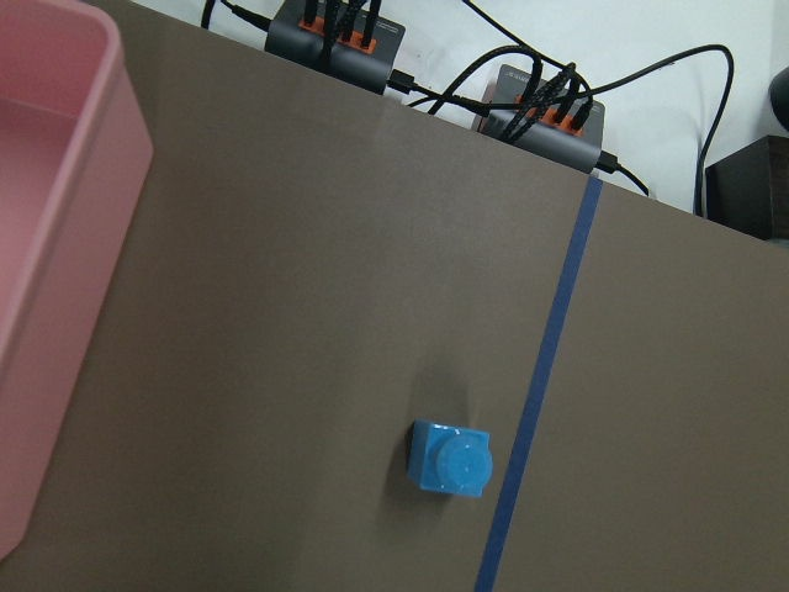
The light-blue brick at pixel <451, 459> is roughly three centimetres across.
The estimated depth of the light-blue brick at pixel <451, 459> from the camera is twenty-six centimetres.
